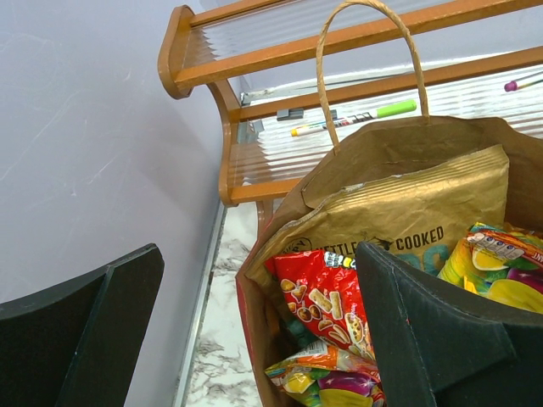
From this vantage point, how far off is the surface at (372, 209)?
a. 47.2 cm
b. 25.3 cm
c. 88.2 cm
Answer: b. 25.3 cm
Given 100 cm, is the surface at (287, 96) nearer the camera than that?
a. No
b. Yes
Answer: b. Yes
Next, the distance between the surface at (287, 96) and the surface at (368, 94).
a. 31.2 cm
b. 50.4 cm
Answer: a. 31.2 cm
